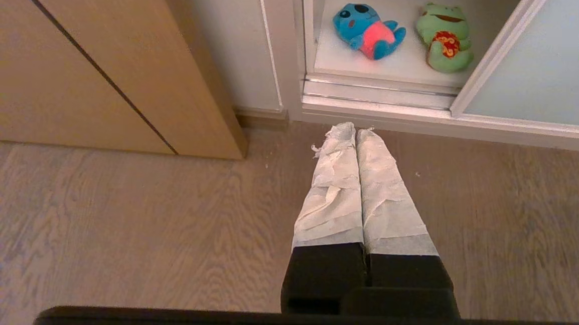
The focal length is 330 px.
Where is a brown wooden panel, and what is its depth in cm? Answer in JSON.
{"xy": [100, 59], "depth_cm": 45.7}
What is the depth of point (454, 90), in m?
0.82
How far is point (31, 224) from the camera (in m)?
0.73
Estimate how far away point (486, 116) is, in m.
0.78
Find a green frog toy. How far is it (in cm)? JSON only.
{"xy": [444, 36], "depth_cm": 78.3}
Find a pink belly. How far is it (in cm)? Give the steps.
Position in the image: (369, 31)
Opposite edges: (362, 51), (388, 28)
Span in pixels = √((388 - 362)² + (51 - 28)²) = 35 px
Physical span ≈ 8.3 cm
Distance from the camera = focal length × physical span / span in pixels = 330 × 8.3 / 35 = 78.3 cm
